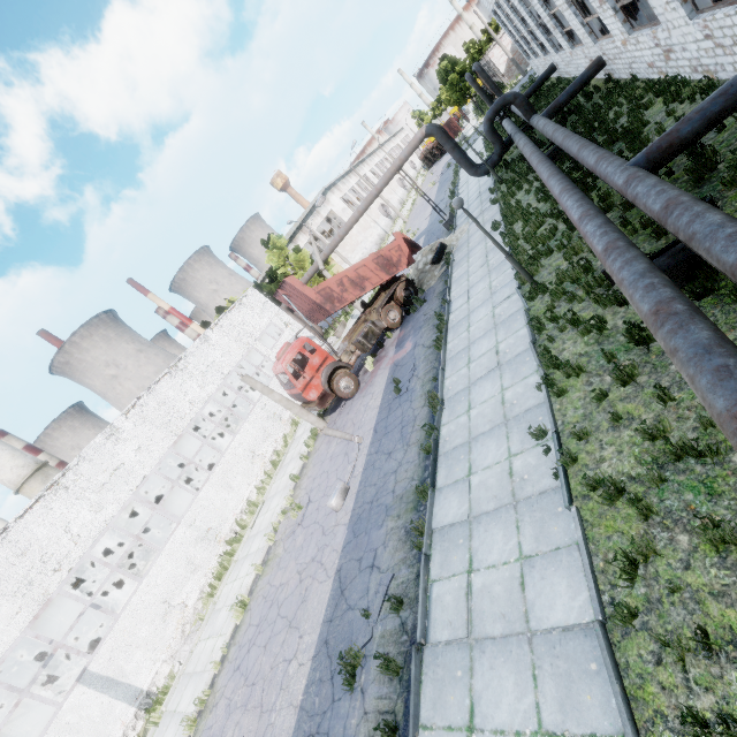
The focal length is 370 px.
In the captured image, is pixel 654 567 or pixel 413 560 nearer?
pixel 654 567

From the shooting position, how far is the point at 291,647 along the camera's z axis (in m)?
9.00

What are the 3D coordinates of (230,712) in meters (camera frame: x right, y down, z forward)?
(-3.48, 8.69, 9.31)

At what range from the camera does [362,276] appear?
1808cm

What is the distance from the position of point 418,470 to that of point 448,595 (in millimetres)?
3416

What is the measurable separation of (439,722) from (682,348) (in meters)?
5.96

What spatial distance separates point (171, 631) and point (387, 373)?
13.7 meters

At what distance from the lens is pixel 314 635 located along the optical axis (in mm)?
8602

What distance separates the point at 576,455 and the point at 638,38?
14.9 metres

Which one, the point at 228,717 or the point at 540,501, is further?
the point at 228,717

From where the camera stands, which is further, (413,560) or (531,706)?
(413,560)

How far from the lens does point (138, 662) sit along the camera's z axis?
45.5 feet

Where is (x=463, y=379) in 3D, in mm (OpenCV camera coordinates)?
(2735, 315, 10609)

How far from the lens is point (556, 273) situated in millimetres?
9547

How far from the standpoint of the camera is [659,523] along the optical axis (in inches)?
181

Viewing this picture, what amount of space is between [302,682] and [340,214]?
46.7 meters

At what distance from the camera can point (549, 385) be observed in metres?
7.52

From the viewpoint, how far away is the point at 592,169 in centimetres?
990

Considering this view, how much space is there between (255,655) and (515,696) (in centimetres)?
825

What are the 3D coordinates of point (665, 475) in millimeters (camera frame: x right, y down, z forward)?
(3945, 1417, 4902)

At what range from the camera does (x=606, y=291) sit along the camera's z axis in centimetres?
812

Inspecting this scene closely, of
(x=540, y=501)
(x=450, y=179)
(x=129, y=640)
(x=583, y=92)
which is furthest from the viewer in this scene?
(x=450, y=179)

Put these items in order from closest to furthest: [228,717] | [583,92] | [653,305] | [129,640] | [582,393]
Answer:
[653,305] → [582,393] → [228,717] → [129,640] → [583,92]
